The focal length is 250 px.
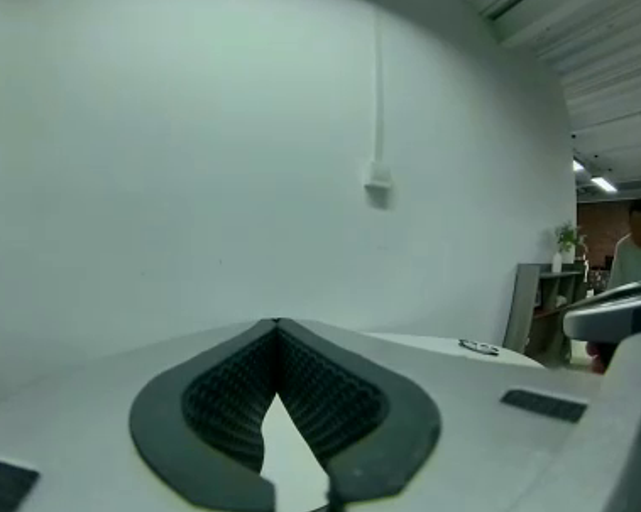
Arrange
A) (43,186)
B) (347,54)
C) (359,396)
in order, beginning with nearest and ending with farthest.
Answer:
(359,396) < (43,186) < (347,54)

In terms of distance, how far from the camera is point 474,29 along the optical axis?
108.7 cm

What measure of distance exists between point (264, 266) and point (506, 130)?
148.3cm

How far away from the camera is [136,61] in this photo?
0.55m

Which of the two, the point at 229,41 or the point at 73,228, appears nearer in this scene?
the point at 73,228

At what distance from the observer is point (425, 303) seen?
1081 millimetres

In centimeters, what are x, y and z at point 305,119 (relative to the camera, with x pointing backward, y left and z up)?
(-79.7, 4.2, 47.1)

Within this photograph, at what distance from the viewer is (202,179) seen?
27.82 inches

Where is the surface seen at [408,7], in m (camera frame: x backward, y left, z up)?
(-0.904, -0.517, 1.206)

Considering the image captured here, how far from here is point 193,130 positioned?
670mm

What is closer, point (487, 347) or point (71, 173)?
point (71, 173)

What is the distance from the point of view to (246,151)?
74.2cm

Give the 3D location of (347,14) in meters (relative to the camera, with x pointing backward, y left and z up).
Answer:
(-0.796, -0.165, 1.014)

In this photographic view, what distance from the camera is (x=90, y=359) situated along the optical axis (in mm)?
653

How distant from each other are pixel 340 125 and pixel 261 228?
0.47m

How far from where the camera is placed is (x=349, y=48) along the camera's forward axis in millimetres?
819

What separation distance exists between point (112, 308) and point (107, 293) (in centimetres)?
5.2

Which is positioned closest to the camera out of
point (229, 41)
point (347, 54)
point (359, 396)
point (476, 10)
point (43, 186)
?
point (359, 396)

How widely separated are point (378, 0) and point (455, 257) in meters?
1.25

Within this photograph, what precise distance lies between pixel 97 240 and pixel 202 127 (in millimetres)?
502

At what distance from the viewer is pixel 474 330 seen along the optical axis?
1.23 m

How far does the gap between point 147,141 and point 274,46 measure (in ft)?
1.90

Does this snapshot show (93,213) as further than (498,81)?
No
